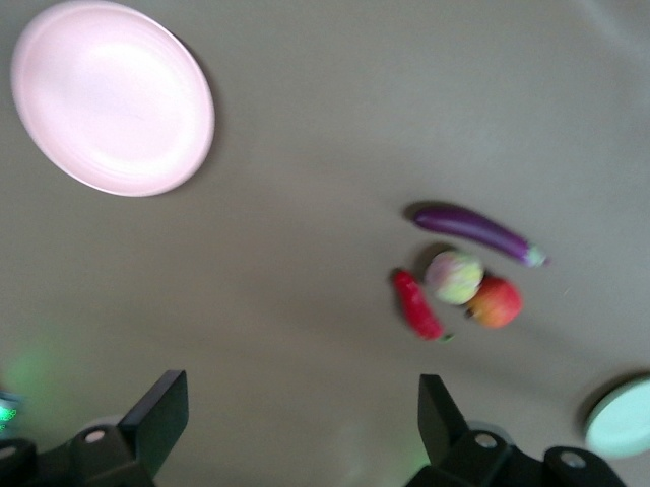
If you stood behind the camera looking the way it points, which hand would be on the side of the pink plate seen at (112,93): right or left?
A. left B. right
A. left
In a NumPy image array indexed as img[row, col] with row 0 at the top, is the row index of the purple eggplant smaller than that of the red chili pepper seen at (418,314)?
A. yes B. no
A. yes
